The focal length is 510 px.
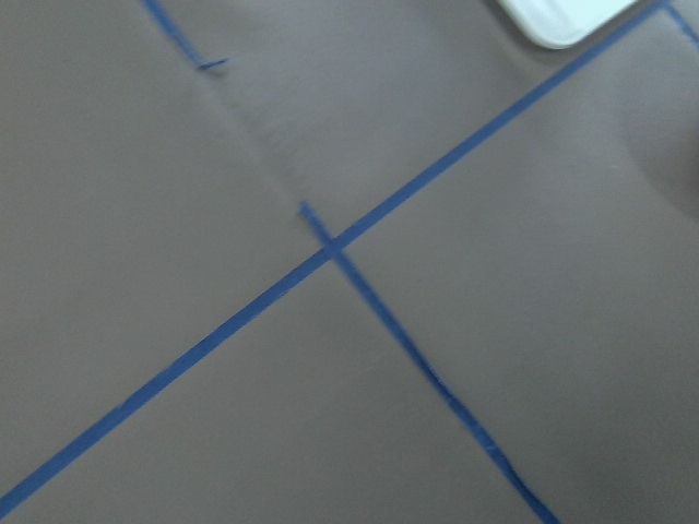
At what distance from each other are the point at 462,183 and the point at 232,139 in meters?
0.185

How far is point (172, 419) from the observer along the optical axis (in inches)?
12.33

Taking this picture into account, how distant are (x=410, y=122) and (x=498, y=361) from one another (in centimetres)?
20.4

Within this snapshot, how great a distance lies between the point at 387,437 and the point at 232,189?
20.6 cm

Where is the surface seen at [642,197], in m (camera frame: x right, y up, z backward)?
(0.257, 0.060, -0.446)

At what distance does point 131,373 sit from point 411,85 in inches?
12.32

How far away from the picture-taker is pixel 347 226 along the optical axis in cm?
38.0

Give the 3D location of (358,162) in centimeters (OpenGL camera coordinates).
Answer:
(0.7, 8.1, -39.9)

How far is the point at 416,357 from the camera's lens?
0.361 m

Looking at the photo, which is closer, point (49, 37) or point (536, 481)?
point (536, 481)

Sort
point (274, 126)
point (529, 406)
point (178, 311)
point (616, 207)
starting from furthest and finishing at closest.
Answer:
point (616, 207) → point (274, 126) → point (529, 406) → point (178, 311)

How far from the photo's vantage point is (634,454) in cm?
36.9

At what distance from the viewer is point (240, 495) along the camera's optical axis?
30.8 centimetres

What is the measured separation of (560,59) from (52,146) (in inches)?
17.19

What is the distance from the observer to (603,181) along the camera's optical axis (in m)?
0.442

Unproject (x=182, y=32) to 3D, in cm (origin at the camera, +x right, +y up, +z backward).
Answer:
(-13.3, 18.6, -40.5)

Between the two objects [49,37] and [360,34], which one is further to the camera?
[360,34]

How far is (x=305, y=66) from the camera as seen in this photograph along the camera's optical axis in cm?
41.8

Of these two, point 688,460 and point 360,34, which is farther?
point 360,34

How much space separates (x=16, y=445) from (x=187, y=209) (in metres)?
0.177

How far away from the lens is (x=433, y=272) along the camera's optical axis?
0.382 m

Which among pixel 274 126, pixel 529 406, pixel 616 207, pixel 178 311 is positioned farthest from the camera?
pixel 616 207

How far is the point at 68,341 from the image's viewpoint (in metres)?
0.316
